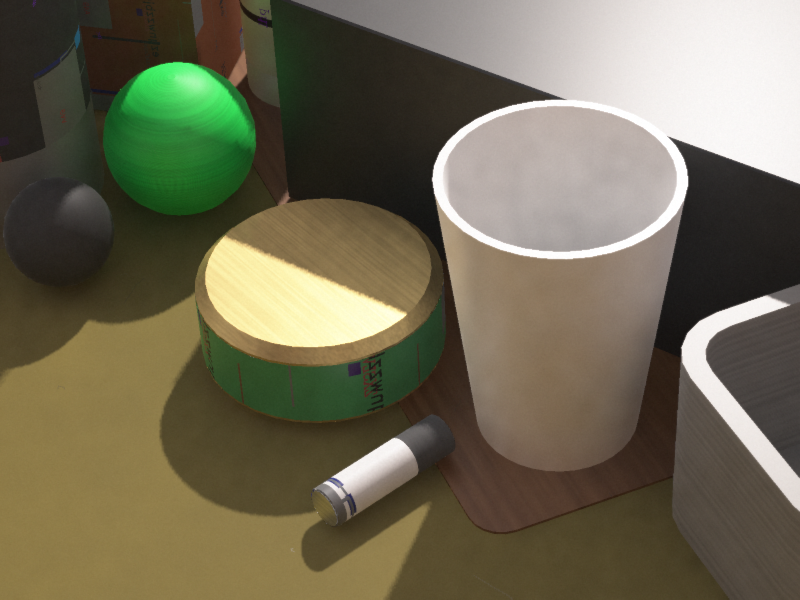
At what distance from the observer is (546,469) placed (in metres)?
0.709

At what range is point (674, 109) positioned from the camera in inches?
27.56

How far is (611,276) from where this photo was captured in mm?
642

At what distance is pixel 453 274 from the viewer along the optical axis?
67.1cm

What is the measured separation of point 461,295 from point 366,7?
13.1 centimetres

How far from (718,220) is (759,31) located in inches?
2.97

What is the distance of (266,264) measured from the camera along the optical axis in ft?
2.424

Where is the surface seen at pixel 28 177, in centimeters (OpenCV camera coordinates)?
(-13.6, -4.5, 79.0)

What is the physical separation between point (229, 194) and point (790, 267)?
0.221m

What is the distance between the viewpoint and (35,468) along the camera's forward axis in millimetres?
721

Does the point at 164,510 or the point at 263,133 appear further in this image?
the point at 263,133

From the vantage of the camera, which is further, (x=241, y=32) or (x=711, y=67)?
(x=241, y=32)

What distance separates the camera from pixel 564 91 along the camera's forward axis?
710 mm

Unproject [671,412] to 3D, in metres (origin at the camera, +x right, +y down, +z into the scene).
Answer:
(0.091, 0.038, 0.727)

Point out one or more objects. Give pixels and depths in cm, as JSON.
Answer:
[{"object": "battery", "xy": [383, 470], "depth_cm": 69.5}, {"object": "ball", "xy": [179, 138], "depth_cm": 77.8}]

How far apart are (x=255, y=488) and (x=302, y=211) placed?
0.106m

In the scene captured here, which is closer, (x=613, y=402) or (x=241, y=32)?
(x=613, y=402)

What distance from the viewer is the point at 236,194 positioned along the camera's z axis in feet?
2.709
